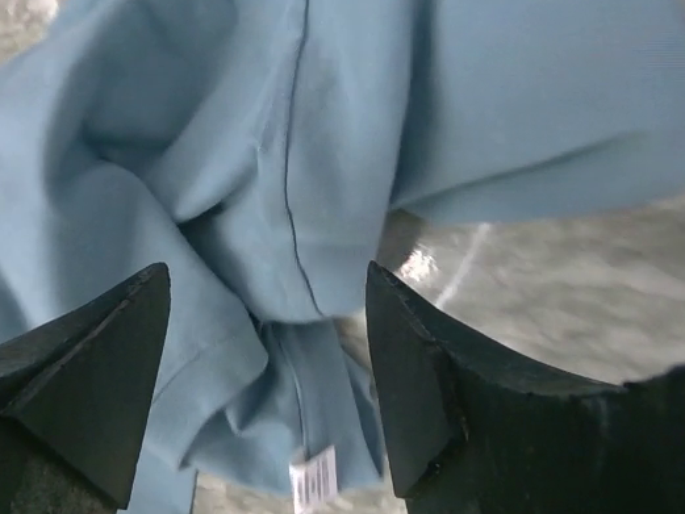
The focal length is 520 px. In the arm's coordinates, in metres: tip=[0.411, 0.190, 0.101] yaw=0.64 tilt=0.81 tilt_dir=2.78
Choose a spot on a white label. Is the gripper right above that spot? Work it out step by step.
White label: at (313, 477)
Spot straight below the gripper: (326, 242)
Gap right in the picture ≈ -0.003 m
Gap up in the picture ≈ -0.098 m
Picture right, in the arm's axes = (cos(yaw), sin(yaw)) = (cos(0.64), sin(0.64)) = (0.802, 0.597)
Picture up, in the arm's axes = (-sin(yaw), cos(yaw)) = (-0.597, 0.802)
Move = gap right · picture right + gap up · picture up = -0.003 · (0.802, 0.597) + (-0.098) · (-0.597, 0.802) = (0.056, -0.080) m
Goal = tip + move = (0.411, 0.190) + (0.056, -0.080) = (0.467, 0.110) m
Length of the move = √(0.056² + (-0.080)²) = 0.098 m
Lined up (within 0.02 m)? 0.098 ≥ 0.02, so no
